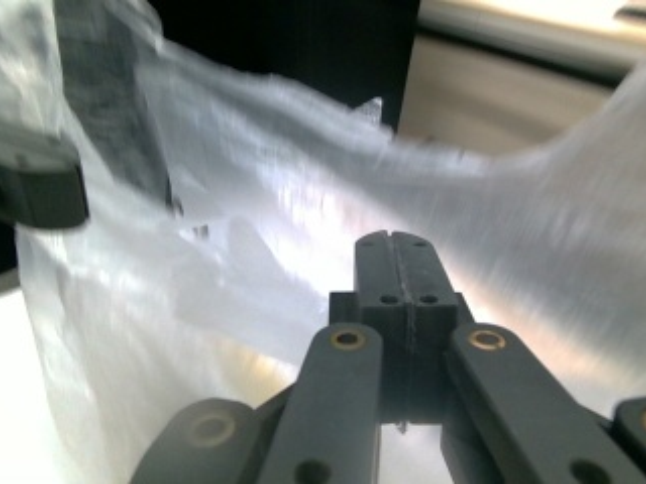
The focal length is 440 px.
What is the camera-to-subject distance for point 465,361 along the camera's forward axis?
0.064m

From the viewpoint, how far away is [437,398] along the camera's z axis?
0.077 metres

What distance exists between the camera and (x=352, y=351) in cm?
6.7

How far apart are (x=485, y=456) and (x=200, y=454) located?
0.037 meters

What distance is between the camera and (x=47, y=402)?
0.377 metres

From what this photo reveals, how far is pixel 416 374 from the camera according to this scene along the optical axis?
7.7 cm

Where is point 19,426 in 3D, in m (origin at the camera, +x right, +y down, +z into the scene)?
(-0.240, 0.147, 0.361)

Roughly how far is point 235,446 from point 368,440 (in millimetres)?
16

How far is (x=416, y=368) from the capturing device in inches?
3.03

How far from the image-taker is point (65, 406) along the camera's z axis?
0.365 metres

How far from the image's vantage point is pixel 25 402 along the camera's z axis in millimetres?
378

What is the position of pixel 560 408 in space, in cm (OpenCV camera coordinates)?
(3.0, 2.1, 5.3)

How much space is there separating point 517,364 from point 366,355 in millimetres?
22
